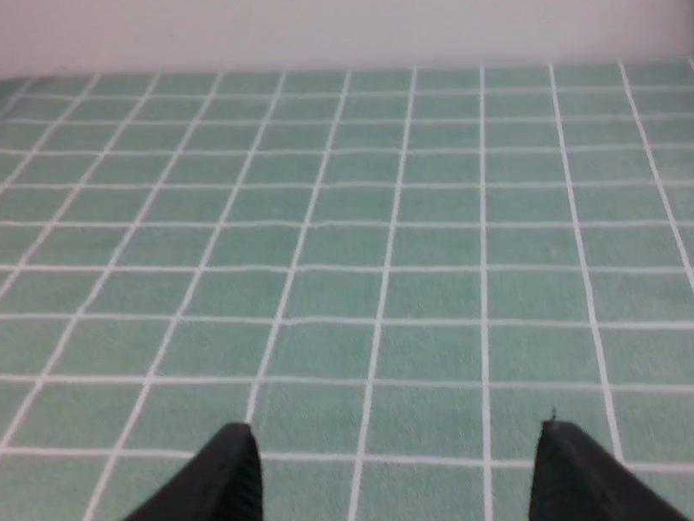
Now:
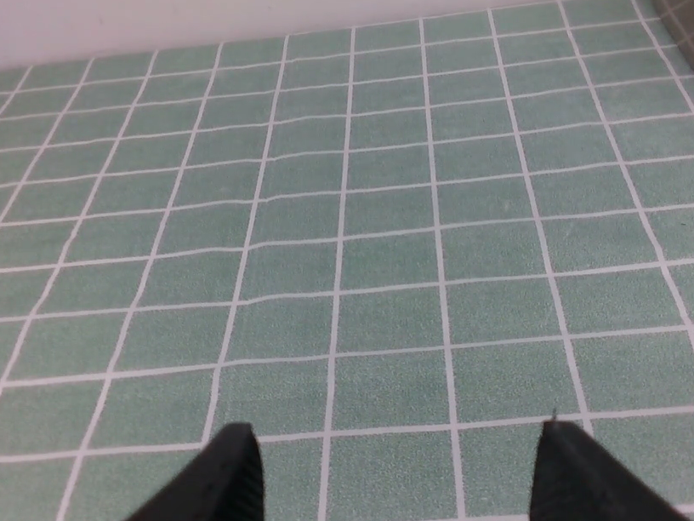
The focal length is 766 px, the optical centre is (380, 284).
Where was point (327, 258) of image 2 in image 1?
[372, 286]
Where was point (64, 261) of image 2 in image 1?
[114, 265]
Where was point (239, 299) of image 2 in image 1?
[282, 318]
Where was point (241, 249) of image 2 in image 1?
[287, 270]
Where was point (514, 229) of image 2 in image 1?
[560, 276]
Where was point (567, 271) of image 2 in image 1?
[611, 323]
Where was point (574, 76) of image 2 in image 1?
[630, 134]
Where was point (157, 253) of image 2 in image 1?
[206, 265]
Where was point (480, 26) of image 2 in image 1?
[541, 79]
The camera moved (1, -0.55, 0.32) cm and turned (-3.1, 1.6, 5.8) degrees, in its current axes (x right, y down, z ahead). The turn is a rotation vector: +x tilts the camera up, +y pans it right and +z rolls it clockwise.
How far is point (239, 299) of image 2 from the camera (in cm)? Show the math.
Match in image 1: (282, 318)
Lens distortion: small
Without the rotation = (282, 318) rotated by (3.1, -1.6, -5.8) degrees = (262, 287)
Shift in x = 262 - 239 = 23 px
Pixels from centre = 262 - 380 = -118 px
Depth = (focal length · move right - pixels from centre · move ahead) / shift = (766 · 1 - (-118) · 0.32) / 23 = (766 - (-37.76)) / 23 = 803.76 / 23 = 34.9 cm
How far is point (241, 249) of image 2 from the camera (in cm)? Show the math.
Match in image 1: (287, 270)
Lens distortion: small
Without the rotation = (287, 270) rotated by (3.1, -1.6, -5.8) degrees = (262, 239)
Shift in x = 262 - 241 = 21 px
Pixels from centre = 262 - 380 = -118 px
Depth = (focal length · move right - pixels from centre · move ahead) / shift = (766 · 1 - (-118) · 0.32) / 21 = (766 - (-37.76)) / 21 = 803.76 / 21 = 38.3 cm
